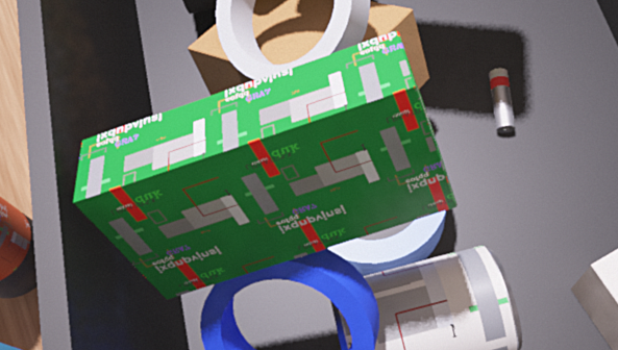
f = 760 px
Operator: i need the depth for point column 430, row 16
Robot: 62.3 centimeters
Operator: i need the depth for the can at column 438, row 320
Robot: 45.8 centimeters
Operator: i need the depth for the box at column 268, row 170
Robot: 35.5 centimeters
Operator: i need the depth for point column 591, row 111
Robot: 57.5 centimeters
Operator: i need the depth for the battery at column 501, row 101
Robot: 57.1 centimeters
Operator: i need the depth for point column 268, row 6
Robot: 55.9 centimeters
